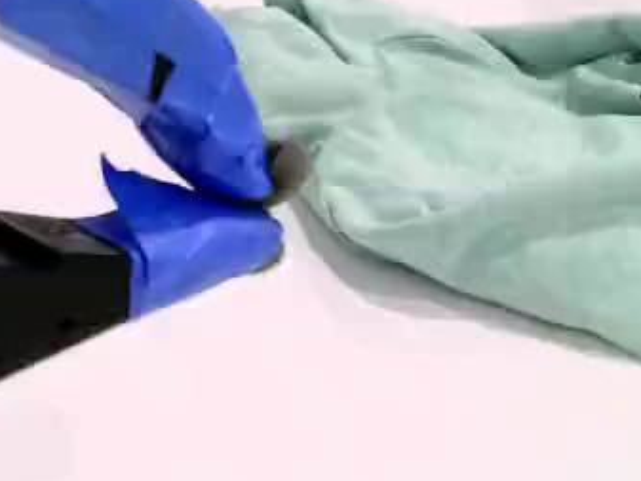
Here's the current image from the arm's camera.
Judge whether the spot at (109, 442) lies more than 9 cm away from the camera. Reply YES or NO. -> YES
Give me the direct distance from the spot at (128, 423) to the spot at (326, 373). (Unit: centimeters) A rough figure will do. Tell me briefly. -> Measured point to point, the spot at (128, 423) and the spot at (326, 373) are 4 cm apart.
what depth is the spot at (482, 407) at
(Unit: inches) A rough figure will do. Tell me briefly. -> Seen from the camera, the spot at (482, 407) lies at a depth of 7 in.
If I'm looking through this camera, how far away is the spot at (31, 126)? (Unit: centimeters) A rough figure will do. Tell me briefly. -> The z-distance from the camera to the spot at (31, 126) is 28 cm.
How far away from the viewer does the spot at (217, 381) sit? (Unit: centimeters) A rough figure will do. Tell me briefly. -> The spot at (217, 381) has a depth from the camera of 18 cm.
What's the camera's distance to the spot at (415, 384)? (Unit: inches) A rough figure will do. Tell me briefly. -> In camera coordinates, the spot at (415, 384) has a depth of 7 in.
